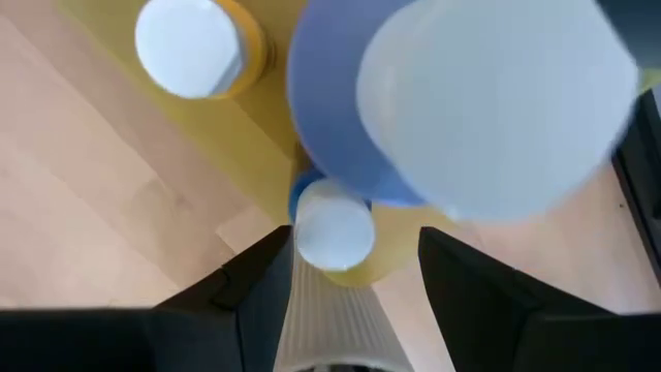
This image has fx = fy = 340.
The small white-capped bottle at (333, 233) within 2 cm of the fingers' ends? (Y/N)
Y
